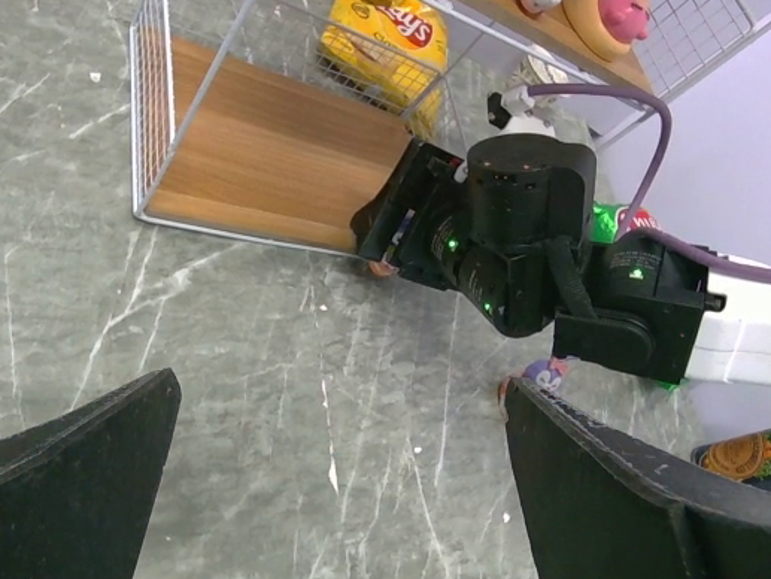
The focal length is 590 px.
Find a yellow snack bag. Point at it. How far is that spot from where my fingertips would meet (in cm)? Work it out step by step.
Where the fingertips would meet: at (338, 386), depth ≈ 14.9 cm
Yellow snack bag: at (375, 11), depth ≈ 67.4 cm
Ahead = object depth − fingertip depth = 67.4 − 14.9 = 52.5 cm
Right of the fingertips ≈ 2.1 cm
Down from the fingertips ≈ -37.3 cm
Distance = √(ahead² + right² + down²) = √(52.5² + 2.1² + (-37.3)²) = 64.4 cm
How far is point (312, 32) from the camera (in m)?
0.65
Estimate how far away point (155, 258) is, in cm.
42.3
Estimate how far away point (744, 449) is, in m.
0.69
